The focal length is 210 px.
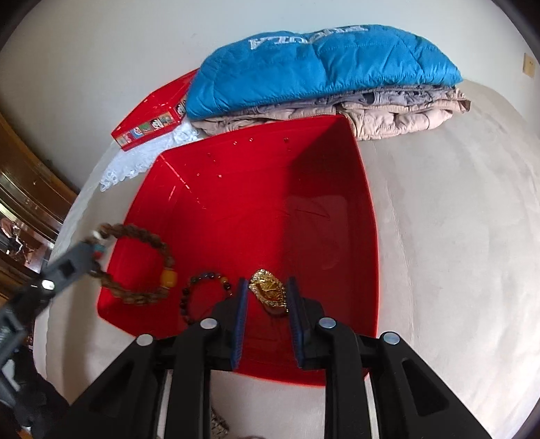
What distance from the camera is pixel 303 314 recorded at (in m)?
0.084

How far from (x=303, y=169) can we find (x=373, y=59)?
19.4 cm

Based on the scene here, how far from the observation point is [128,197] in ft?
1.185

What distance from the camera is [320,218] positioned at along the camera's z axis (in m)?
0.216

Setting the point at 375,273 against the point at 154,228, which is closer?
the point at 375,273

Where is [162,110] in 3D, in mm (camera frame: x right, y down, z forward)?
(-225, -232, 366)

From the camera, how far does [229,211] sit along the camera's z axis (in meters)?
0.258

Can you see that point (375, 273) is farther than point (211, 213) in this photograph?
No

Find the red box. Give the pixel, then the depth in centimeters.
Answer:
(336,207), 21.6 centimeters

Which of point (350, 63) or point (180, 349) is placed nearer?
point (180, 349)

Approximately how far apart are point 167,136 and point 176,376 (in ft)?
1.479

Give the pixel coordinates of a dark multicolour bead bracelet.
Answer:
(201,294)

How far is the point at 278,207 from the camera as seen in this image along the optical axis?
23.9 centimetres

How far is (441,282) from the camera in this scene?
142mm

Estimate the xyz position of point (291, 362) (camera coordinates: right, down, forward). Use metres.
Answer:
(0.019, 0.119, 0.149)

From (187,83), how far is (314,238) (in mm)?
462

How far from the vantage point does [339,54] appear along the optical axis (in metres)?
0.223

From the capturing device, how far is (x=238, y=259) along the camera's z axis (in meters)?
0.219

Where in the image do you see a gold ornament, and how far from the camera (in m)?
(268, 291), 0.128 m

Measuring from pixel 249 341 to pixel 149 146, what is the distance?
42.3cm
